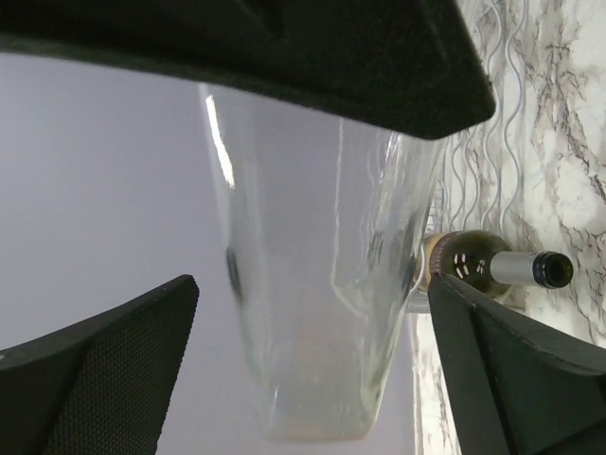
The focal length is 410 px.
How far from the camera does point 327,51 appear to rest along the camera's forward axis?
0.198 feet

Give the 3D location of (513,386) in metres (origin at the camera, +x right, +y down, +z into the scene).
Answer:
(0.044, 0.033, 0.082)

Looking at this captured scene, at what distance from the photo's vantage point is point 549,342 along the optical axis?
81 millimetres

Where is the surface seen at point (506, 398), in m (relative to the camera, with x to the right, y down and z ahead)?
(0.044, 0.037, 0.085)

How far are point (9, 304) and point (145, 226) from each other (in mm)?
221

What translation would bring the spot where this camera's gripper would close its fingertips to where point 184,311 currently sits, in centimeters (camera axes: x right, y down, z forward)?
(-4.3, 0.7, -1.0)

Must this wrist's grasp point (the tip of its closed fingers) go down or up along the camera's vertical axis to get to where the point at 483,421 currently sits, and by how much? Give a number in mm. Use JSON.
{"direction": "down", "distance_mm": 28}

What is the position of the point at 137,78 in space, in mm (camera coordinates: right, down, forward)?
(-307, -278, 787)

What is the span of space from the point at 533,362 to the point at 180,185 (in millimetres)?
712

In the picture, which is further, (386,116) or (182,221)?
(182,221)

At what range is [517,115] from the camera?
1.396ft

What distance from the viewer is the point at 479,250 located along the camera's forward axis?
15.06 inches

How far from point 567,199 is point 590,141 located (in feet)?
0.170

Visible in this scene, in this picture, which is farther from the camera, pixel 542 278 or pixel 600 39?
pixel 600 39

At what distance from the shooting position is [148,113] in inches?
30.13

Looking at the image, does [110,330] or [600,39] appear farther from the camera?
[600,39]

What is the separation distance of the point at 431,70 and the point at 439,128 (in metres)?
0.011

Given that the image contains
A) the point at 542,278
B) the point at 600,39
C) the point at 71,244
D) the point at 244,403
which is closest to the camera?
the point at 542,278

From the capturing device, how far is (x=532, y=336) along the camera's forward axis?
8.5 centimetres

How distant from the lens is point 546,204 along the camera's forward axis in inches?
14.62

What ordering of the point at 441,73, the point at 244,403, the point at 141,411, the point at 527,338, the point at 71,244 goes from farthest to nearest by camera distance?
1. the point at 71,244
2. the point at 244,403
3. the point at 141,411
4. the point at 527,338
5. the point at 441,73

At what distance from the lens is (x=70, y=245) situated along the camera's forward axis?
67.2cm

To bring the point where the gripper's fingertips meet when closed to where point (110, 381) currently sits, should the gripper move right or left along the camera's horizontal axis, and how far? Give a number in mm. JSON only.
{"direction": "left", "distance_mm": 46}

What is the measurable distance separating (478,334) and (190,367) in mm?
605

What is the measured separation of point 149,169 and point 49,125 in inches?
7.21

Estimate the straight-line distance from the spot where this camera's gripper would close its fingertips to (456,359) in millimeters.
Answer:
56

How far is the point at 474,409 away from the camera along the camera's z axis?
4.10 inches
